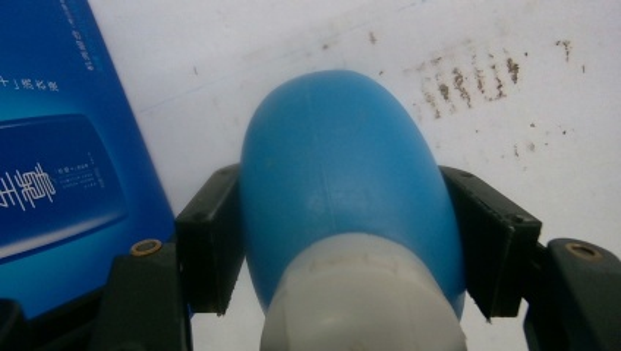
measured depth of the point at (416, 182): 8.0 centimetres.
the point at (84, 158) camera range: 17.9 centimetres.
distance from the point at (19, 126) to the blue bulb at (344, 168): 16.3 centimetres.
